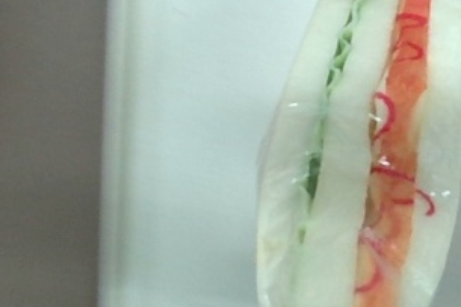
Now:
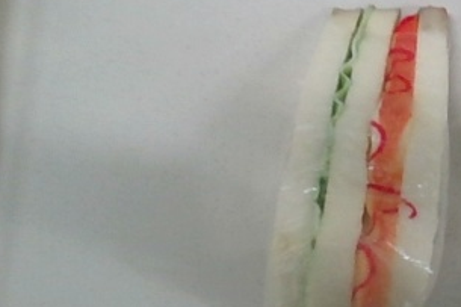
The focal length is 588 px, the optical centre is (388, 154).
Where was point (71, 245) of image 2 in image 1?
[205, 279]
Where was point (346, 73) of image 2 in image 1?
moved
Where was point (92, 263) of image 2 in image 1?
[225, 292]
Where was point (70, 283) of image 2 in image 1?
out of view
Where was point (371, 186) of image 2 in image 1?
moved
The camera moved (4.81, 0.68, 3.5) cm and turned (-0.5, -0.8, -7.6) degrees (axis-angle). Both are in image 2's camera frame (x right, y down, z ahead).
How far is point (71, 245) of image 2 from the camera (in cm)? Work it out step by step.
In image 1: (205, 279)
Lens distortion: small
Without the rotation = (205, 279) rotated by (0.5, 0.8, 7.6) degrees = (200, 249)
Disparity in x = 200 − 71 = 129 px
Pixels from centre = 200 − 388 = -188 px
Depth = (focal length × move right − pixels from centre × move ahead) / disparity = (588 × 4.81 − (-188) × 3.5) / 129 = (2828.28 − (-658)) / 129 = 3486.28 / 129 = 27.0 cm
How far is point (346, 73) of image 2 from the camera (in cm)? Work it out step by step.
In image 1: it moved, so can't triangulate
Estimated depth ≈ 21.0 cm
